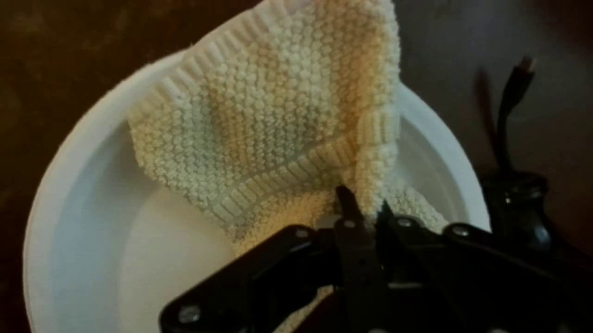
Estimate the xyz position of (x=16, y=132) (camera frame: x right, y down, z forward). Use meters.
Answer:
(-0.151, -0.019, 0.184)

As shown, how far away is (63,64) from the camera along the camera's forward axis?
0.591ft

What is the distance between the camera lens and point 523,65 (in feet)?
0.675

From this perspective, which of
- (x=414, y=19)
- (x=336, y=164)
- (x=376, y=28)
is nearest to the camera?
(x=376, y=28)

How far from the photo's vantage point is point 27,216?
0.192 metres

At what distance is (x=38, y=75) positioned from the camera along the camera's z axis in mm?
180

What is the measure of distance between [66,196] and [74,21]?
3.62 inches

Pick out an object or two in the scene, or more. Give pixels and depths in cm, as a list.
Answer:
- towel [278, 101]: 15.0 cm
- plate [65, 217]: 16.1 cm

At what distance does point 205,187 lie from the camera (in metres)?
0.168

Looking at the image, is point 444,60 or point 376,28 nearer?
point 376,28

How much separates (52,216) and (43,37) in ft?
0.309

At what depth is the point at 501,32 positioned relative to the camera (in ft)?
0.662

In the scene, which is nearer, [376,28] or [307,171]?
[376,28]

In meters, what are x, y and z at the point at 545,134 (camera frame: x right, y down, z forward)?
(0.158, -0.022, 0.217)

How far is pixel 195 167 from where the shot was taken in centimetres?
16.3

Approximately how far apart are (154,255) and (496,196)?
205 mm

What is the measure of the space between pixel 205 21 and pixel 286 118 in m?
0.079

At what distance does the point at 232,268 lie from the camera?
0.102 m
